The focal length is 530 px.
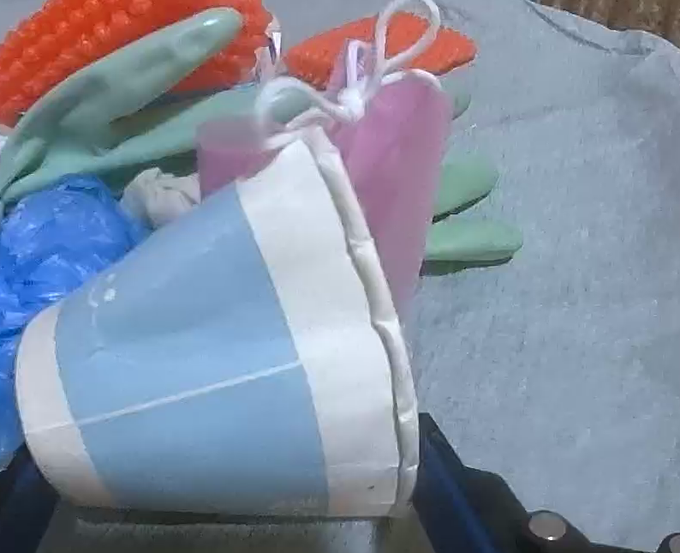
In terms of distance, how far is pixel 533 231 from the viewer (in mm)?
207

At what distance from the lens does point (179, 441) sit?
8.9 centimetres

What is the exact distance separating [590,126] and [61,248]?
27.7cm

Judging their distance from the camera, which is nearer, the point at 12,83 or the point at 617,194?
the point at 12,83

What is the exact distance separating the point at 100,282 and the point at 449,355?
10.8 cm

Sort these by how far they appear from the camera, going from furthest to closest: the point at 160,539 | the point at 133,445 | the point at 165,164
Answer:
the point at 165,164, the point at 160,539, the point at 133,445

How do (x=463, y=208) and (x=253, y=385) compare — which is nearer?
(x=253, y=385)

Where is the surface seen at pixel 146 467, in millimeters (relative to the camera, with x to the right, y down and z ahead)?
(-35, 36, 89)

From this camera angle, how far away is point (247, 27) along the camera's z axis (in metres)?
0.173

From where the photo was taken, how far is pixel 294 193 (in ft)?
0.303

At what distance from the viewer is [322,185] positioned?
9.3cm

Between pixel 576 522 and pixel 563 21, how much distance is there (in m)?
0.381

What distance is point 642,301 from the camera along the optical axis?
0.181 m

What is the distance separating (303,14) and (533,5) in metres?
0.193

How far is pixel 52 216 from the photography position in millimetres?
140

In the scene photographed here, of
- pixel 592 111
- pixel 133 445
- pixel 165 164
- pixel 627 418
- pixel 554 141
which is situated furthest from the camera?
pixel 592 111

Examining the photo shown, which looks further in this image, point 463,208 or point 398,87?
point 463,208

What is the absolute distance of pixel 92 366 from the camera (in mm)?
89

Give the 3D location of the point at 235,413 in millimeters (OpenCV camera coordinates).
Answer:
(-18, 25, 91)

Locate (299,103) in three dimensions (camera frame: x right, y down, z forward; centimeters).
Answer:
(-0.8, -3.7, 10.8)

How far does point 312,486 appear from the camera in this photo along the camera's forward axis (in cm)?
9.8

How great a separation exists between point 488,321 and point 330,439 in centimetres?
9.6

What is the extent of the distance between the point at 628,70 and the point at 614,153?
11.6 centimetres
